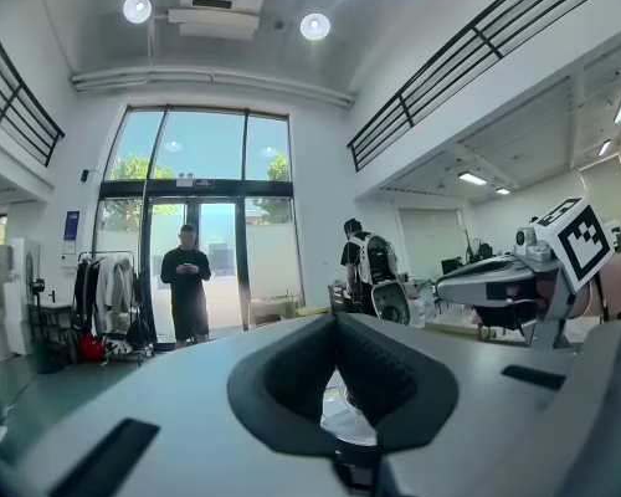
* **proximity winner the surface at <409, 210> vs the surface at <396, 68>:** the surface at <396, 68>
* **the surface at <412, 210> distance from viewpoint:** 5.51 m
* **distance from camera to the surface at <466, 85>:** 1.59 m
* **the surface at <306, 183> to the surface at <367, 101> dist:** 2.89 m
